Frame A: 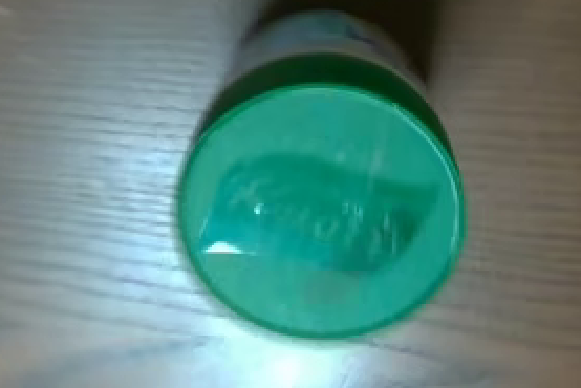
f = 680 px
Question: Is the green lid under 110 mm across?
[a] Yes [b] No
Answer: [a]

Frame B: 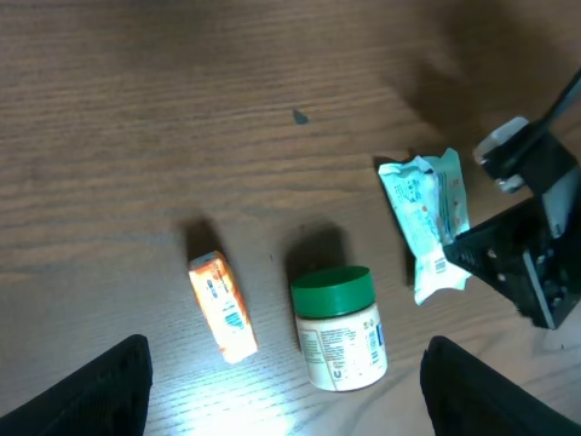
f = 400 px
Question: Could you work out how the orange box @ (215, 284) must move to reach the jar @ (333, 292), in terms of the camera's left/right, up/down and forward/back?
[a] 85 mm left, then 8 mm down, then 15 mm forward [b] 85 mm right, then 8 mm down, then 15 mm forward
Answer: [b]

